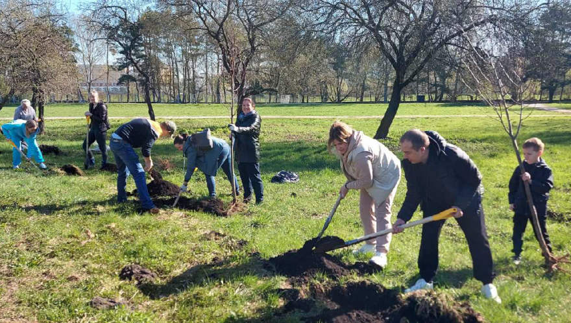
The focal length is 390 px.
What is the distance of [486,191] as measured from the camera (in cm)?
775

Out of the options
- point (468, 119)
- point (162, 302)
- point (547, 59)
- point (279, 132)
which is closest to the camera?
point (162, 302)

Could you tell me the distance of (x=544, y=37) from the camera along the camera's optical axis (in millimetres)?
11039

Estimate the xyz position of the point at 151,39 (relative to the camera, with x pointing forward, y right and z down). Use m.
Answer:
(25.25, -8.66, -7.87)

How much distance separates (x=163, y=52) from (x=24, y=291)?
134 ft

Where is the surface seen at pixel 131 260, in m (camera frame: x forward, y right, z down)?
(4.65, -1.83, 1.18)

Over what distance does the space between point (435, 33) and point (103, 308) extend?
36.8 feet

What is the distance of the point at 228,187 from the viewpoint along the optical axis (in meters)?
8.18

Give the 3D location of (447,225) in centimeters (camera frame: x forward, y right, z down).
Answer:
(584, 242, 96)

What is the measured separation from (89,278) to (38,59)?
12.1 m

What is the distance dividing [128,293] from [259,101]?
172ft

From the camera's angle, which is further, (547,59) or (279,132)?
(279,132)

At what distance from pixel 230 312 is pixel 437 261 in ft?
6.77

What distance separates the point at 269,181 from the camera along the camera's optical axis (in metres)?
8.70

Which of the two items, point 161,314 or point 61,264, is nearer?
point 161,314

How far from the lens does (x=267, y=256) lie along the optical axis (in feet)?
15.6

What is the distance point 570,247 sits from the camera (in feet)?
16.4

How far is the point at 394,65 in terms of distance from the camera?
13305mm

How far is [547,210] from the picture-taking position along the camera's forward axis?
6348 millimetres

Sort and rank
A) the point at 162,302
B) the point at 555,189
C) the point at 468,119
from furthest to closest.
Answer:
the point at 468,119 → the point at 555,189 → the point at 162,302

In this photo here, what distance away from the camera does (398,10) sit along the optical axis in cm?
1209

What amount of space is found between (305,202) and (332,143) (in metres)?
3.17

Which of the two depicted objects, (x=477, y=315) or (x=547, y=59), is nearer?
(x=477, y=315)
